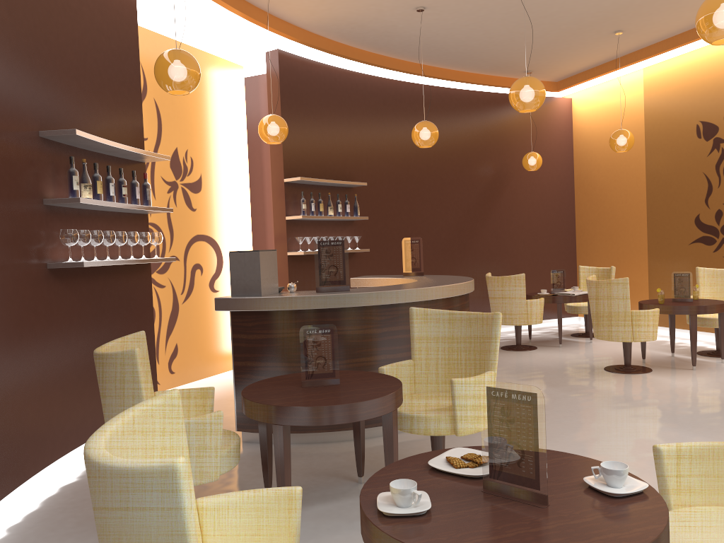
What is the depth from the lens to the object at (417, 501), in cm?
178.4
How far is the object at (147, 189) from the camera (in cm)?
524.5
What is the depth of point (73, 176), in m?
4.231
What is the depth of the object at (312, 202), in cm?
762.1
